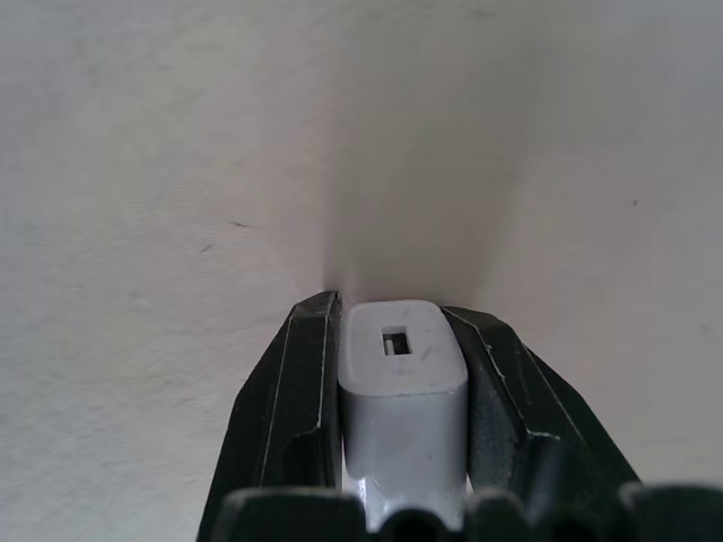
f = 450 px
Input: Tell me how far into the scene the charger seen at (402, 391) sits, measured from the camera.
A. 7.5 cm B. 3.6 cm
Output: A. 7.5 cm
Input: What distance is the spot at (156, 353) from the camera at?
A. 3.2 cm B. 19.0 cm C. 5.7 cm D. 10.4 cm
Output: D. 10.4 cm
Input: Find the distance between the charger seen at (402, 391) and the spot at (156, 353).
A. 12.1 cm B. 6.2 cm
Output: B. 6.2 cm
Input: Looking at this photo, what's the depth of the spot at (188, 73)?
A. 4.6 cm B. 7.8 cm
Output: B. 7.8 cm
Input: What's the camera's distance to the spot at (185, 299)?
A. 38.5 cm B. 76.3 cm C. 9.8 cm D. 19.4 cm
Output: C. 9.8 cm
